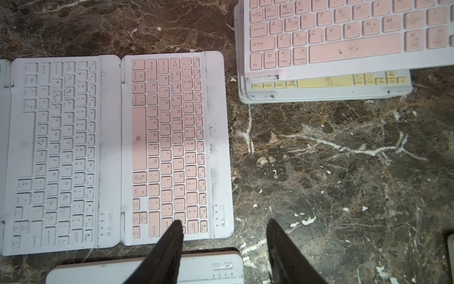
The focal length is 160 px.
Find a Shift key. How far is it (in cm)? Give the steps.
Position in the image: (264, 43)
Opposite edges: (250, 45), (274, 42)
Span in pixels = √((274 - 250)² + (45 - 42)²) = 24 px
Physical span ≈ 3.0 cm
Distance from the camera = focal length · physical span / span in pixels = 160 · 3.0 / 24 = 20.0 cm
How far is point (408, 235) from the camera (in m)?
0.231
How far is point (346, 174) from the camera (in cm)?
23.6
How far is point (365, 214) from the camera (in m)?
0.231
